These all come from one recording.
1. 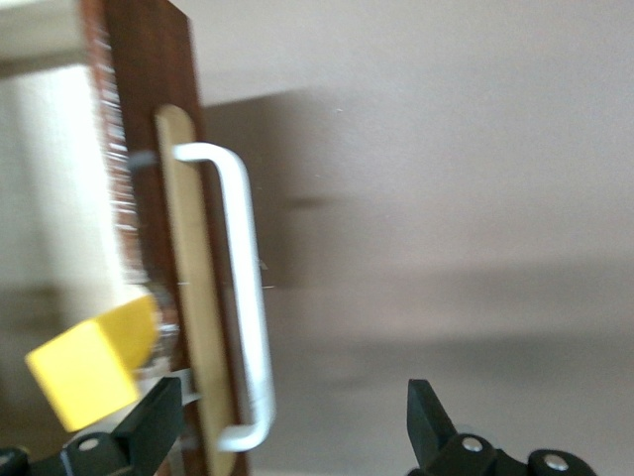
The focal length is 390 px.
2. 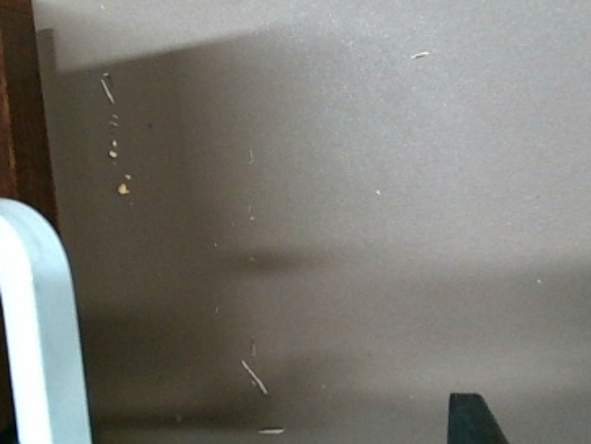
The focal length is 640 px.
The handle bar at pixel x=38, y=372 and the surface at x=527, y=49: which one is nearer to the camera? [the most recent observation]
the handle bar at pixel x=38, y=372
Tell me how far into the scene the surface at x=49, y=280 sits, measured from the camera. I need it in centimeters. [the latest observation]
about 12.9 centimetres
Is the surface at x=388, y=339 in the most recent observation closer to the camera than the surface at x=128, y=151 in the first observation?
no
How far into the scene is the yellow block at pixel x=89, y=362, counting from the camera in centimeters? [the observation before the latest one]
about 19.9 centimetres
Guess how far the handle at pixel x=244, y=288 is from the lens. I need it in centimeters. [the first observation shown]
about 20.6 centimetres
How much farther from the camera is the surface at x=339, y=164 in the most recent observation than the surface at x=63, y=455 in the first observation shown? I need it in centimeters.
15.4 centimetres
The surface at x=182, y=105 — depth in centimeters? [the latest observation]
about 27.4 centimetres
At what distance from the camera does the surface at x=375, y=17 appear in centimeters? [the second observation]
about 24.4 centimetres
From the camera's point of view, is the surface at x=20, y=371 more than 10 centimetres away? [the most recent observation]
yes
